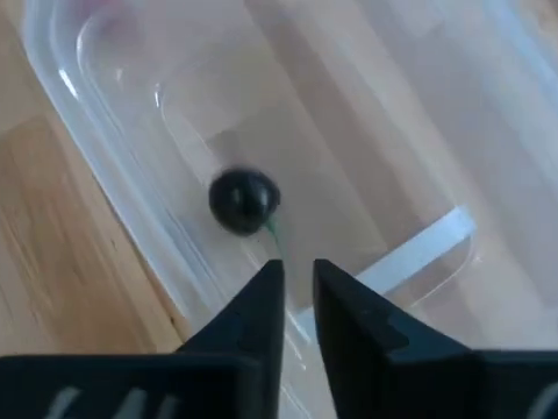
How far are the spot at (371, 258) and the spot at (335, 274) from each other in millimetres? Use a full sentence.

As the crow flies, the spot at (371, 258) to the spot at (335, 274) is 68mm.

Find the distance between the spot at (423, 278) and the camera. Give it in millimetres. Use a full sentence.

The image puts the spot at (423, 278) at a depth of 158mm.

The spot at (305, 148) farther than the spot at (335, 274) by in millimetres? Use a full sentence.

The offset in depth of the spot at (305, 148) relative to the spot at (335, 274) is 67mm.

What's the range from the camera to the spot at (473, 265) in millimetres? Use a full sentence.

The distance from the camera to the spot at (473, 265) is 161mm.

